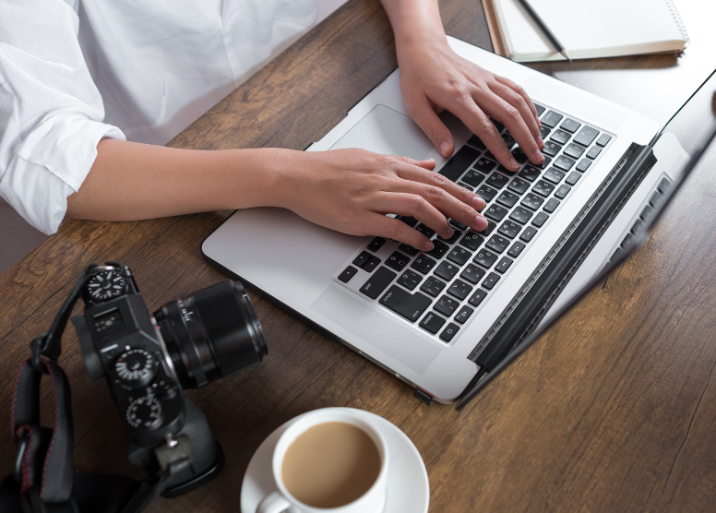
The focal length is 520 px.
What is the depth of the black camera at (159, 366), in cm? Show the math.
Endpoints: (113, 265), (175, 496)
Actual size ≈ 19.5 cm
Size in the image = √((175 - 113)² + (496 - 265)²) = 239 px
Depth = focal length · actual size / size in the image = 520 · 19.5 / 239 = 42.4 cm
